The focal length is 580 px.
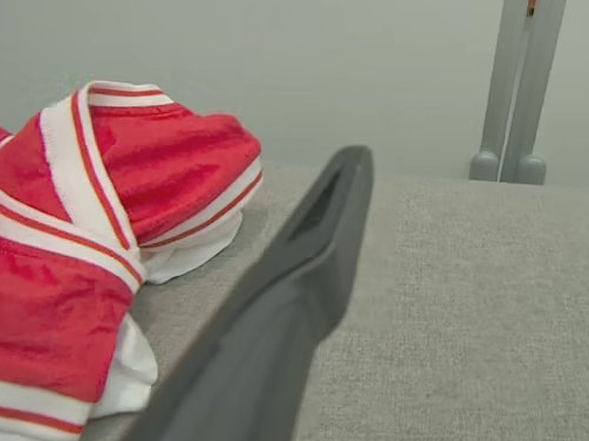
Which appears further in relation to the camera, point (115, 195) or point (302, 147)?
point (302, 147)

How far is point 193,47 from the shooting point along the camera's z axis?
2.449 ft

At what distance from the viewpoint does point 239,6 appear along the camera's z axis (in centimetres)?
70.8

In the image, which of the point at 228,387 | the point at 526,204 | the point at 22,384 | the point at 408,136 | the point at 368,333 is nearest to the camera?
the point at 228,387

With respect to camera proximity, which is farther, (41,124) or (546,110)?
(546,110)

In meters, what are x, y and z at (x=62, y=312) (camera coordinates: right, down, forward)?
(-0.089, 0.035, 0.268)

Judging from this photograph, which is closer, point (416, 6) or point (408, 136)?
point (416, 6)

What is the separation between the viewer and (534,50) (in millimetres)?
672

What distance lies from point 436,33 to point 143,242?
49.4cm

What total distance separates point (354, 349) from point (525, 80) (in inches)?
21.20

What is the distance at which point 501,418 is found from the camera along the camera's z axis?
257mm

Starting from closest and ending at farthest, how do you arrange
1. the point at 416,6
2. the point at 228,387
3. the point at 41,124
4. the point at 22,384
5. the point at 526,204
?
the point at 228,387 < the point at 22,384 < the point at 41,124 < the point at 526,204 < the point at 416,6

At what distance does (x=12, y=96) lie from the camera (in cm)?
82.3

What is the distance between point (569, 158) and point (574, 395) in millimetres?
569

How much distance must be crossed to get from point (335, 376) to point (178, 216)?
0.116 metres

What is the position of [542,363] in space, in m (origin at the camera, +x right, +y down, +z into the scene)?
(0.123, 0.074, 0.279)

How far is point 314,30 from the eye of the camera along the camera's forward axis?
70.7 centimetres

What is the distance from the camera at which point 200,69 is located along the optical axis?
2.497 feet

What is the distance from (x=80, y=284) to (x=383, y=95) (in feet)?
1.764

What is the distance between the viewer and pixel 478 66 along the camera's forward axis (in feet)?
2.281

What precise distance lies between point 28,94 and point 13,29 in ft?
0.272

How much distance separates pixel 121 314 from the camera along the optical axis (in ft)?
0.940

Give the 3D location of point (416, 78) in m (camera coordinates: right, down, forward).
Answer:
(0.152, -0.183, 0.719)
